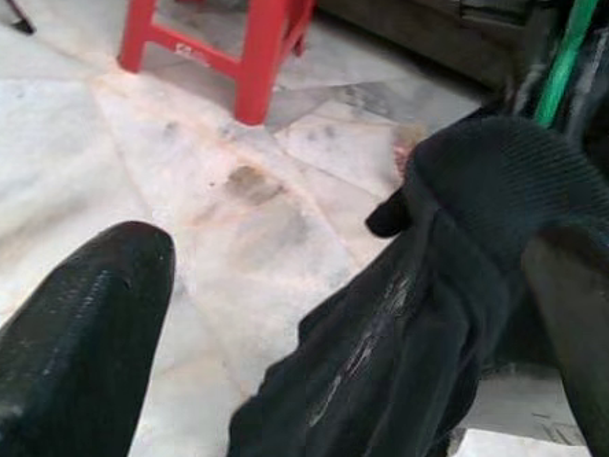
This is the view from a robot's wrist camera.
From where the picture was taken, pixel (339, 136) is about 50 in away.
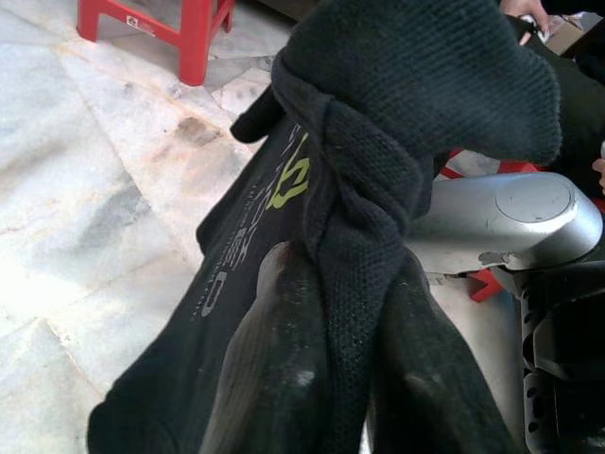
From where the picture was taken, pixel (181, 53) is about 40 in away.
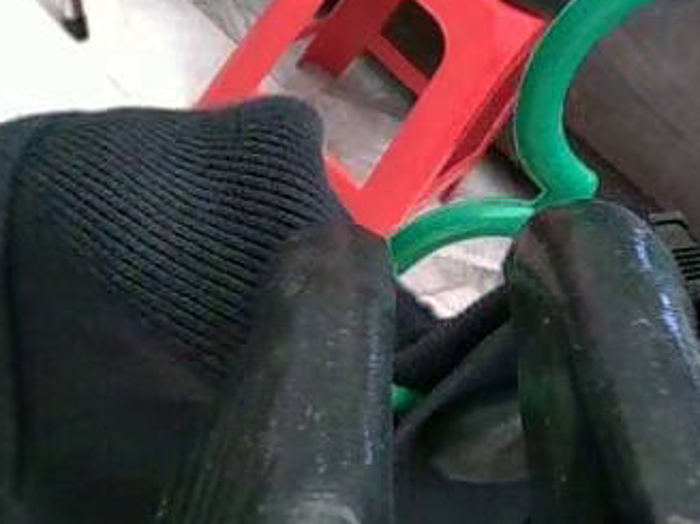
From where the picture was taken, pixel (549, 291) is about 3 in away.
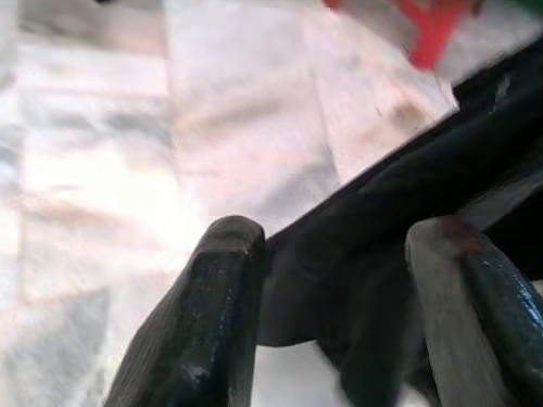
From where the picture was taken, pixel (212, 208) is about 33 in away.
